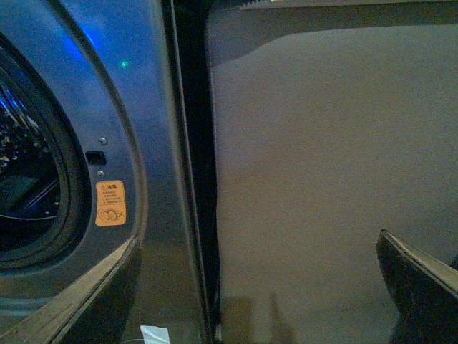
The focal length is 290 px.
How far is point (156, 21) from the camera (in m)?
0.214
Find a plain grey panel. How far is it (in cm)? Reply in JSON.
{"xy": [329, 180], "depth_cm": 29.8}
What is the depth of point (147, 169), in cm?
28.4
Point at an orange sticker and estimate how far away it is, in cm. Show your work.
Position in the image: (111, 203)
Edge pixels: (96, 203), (126, 203)
Apparent span = 126 - 96 = 30 px
True span ~ 3.5 cm
Depth = focal length * true span / apparent span = 290 * 3.5 / 30 = 33.8 cm
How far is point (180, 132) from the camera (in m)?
0.269
